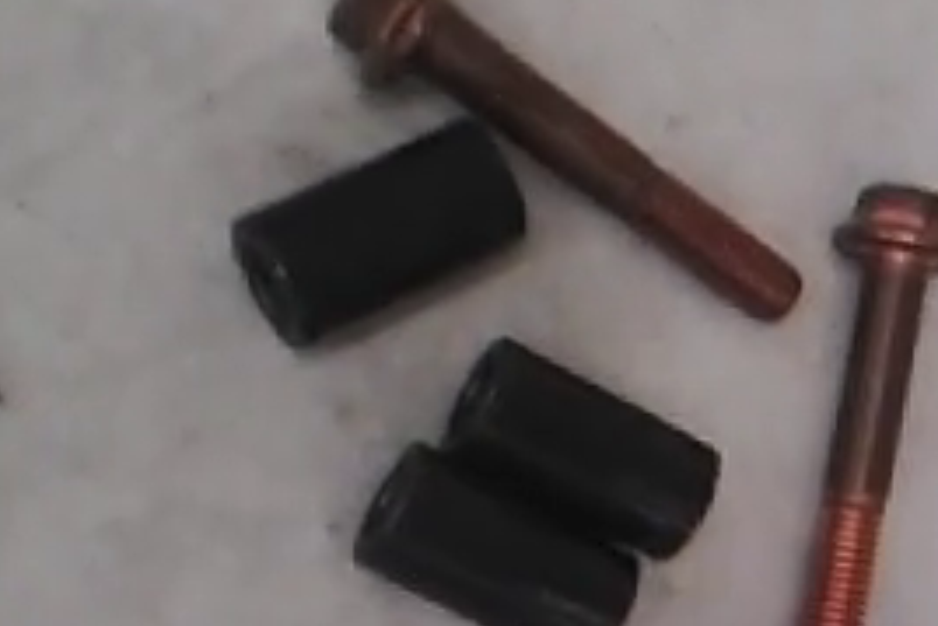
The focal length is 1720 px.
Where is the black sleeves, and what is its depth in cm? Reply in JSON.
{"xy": [582, 445], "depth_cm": 22.6}
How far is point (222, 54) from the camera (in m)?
0.23
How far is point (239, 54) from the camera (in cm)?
22.8
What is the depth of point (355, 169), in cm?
22.1
